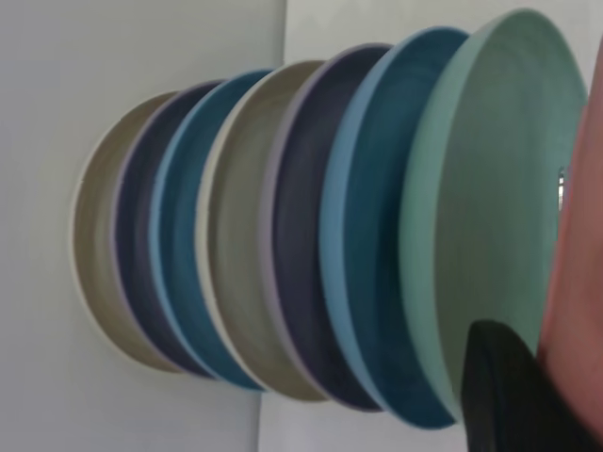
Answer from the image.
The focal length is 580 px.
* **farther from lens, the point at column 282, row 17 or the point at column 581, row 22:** the point at column 282, row 17
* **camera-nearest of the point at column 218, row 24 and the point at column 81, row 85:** the point at column 81, row 85
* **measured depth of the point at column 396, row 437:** 43.3 cm
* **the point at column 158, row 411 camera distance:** 40.3 cm
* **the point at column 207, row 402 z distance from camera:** 44.3 cm
